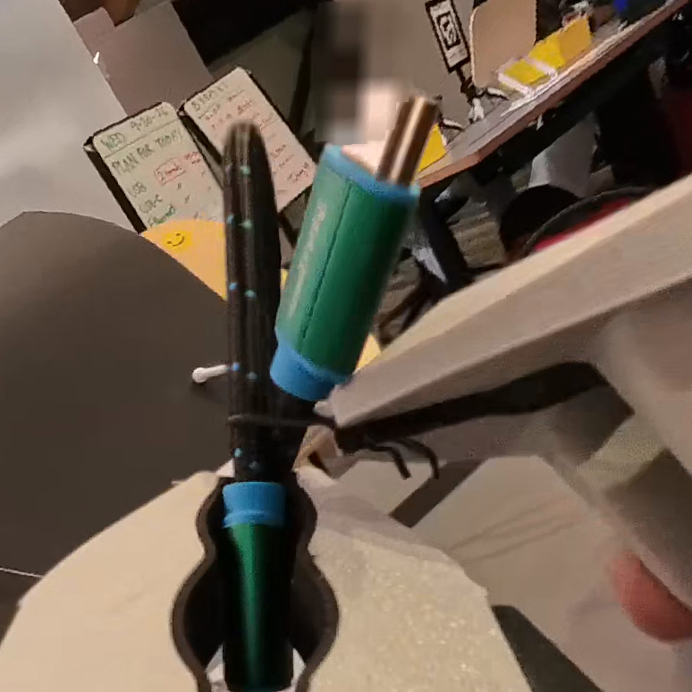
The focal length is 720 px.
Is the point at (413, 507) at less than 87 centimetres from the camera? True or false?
True.
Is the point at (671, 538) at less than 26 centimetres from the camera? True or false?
True.
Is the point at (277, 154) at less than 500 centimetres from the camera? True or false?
True.
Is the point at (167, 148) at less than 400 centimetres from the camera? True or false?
True.
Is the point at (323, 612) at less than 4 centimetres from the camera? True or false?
False.
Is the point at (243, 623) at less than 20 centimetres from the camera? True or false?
True.
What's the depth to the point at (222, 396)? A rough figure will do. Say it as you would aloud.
Forty-nine centimetres.
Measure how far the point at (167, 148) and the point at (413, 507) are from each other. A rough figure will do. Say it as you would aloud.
One hundred twenty-seven centimetres.
